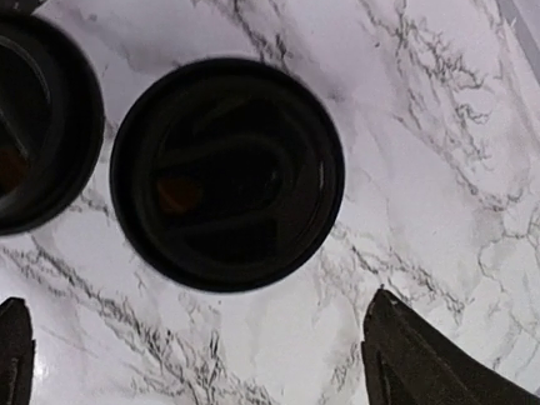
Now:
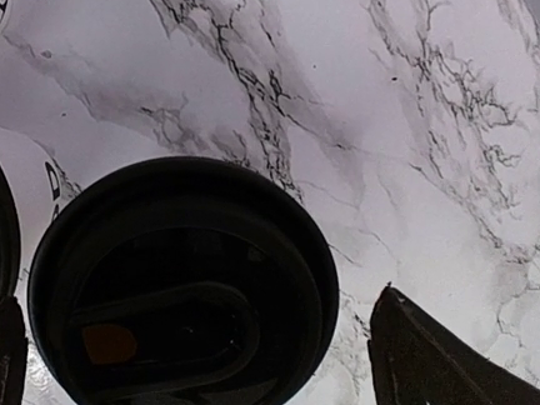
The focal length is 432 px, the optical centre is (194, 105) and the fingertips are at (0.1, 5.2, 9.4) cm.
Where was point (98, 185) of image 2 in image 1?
[169, 79]
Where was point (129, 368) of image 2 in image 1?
[193, 215]
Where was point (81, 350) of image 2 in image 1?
[155, 203]
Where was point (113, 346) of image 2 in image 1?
[181, 194]
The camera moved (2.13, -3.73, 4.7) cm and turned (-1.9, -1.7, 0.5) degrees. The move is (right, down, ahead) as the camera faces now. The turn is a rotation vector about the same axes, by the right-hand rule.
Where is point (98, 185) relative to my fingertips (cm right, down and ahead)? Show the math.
Same point in image 1: (169, 79)
Lens distortion: small
With the camera's turn undone = (169, 79) rotated by (1.9, 1.7, -0.5) degrees = (182, 65)
Parallax in y = 65 − 185 = -120 px
Pixels from centre = 65 − 105 = -40 px
Depth = (focal length × move down − pixels from centre × move ahead) ÷ parallax = (432 × (-3.73) − (-40) × 4.7) ÷ (-120) = (-1611.36 − (-188)) ÷ (-120) = -1423.36 ÷ (-120) = 11.9 cm
Right of the camera = (x − centre x) × depth ÷ focal length = (98 − 194) × 11.9 ÷ 432 = -2.6 cm
Down from the camera = (y − centre y) × depth ÷ focal length = (185 − 105) × 11.9 ÷ 432 = 2.2 cm
Offset = (right, down, depth) − fingertips = (-2.6, 2.2, 11.9) − (0.1, 5.2, 9.4) = (-2.7, -3.0, 2.5) cm
Between the fingers? no
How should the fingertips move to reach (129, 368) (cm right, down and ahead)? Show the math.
Same point in image 1: (193, 215)
Lens distortion: too large to triangulate
Estimated depth ≈ 9.7 cm
Right of the camera ≈ -1.7 cm
Down from the camera ≈ 6.8 cm
Offset = (right, down, depth) − fingertips = (-1.7, 6.8, 9.7) − (0.1, 5.2, 9.4) = (-1.8, 1.6, 0.3) cm
Between the fingers? maybe
